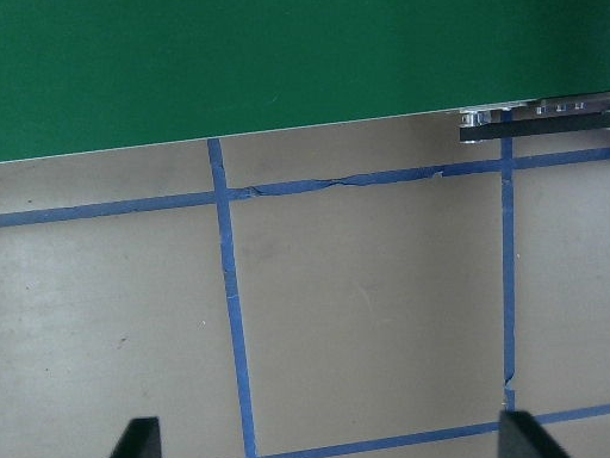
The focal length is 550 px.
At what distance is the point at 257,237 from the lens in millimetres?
450

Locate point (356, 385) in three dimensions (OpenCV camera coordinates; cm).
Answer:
(4.5, 13.7, 48.8)

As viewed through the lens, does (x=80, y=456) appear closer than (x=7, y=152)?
No

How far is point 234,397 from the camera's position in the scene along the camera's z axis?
18.71 inches

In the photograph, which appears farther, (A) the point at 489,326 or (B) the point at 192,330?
(A) the point at 489,326

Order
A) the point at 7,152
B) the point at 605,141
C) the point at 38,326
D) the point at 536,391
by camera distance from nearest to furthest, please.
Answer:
the point at 7,152, the point at 38,326, the point at 605,141, the point at 536,391

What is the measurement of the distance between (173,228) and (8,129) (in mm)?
142

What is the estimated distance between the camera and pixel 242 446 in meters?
0.48

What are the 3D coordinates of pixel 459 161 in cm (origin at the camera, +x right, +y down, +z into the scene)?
(12.7, -5.5, 46.0)

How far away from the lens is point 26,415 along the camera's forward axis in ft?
1.49

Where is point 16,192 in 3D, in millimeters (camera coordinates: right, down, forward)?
(-222, -28, 417)

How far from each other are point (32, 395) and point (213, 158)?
0.812ft

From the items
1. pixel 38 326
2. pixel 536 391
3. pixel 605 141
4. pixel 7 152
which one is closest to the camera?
pixel 7 152

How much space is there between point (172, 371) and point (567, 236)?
1.172 feet

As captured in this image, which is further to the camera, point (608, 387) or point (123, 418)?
point (608, 387)

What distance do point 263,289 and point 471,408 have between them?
22.1 cm

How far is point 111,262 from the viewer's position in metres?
0.44

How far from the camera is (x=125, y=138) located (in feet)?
1.15

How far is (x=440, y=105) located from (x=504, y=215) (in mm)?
146

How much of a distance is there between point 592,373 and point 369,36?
374 millimetres

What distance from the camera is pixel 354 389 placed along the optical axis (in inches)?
19.24

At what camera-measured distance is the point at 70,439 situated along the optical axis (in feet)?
1.52

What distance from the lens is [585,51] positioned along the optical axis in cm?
38.1
